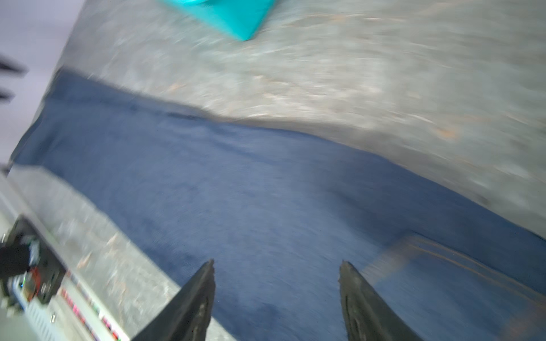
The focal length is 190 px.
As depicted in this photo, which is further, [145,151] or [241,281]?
[145,151]

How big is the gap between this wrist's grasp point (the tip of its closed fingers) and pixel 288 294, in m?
0.14

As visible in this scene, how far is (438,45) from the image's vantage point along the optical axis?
0.20m

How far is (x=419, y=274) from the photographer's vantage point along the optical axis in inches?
6.90

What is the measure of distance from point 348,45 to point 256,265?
0.887 feet

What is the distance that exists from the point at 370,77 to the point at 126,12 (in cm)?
50.1

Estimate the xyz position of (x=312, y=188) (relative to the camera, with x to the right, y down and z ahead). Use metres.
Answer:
(0.043, 0.024, 0.216)

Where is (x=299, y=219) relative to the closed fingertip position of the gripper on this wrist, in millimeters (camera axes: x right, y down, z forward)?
(29, 7, 121)

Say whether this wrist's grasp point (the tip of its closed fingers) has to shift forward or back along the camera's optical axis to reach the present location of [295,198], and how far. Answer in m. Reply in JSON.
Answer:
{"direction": "forward", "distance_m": 0.126}

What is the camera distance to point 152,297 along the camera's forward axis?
27.0 centimetres

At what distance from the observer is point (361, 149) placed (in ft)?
0.68

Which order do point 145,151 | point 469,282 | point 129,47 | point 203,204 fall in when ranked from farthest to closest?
point 129,47
point 145,151
point 203,204
point 469,282

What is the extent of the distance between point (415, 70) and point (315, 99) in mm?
106

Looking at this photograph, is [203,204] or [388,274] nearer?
[388,274]

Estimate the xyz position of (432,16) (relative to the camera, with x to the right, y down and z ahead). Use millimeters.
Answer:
(171, -152, 206)

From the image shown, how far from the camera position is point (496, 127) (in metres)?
0.17

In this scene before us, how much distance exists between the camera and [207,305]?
0.273ft

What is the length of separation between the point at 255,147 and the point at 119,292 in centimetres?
29.9

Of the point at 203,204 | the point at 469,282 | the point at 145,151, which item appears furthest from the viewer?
the point at 145,151

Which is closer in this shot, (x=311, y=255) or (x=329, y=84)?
(x=311, y=255)

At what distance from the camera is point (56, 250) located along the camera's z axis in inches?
14.14

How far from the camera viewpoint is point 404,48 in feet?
0.69

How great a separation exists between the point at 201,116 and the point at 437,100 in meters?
0.29

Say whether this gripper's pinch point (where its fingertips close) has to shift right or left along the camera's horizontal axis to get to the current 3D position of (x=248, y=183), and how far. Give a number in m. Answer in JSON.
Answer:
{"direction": "left", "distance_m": 0.032}

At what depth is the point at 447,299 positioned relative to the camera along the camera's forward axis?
16.7 centimetres

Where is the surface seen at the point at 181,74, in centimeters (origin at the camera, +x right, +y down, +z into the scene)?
(-15.3, -14.1, 31.5)

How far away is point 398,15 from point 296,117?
156mm
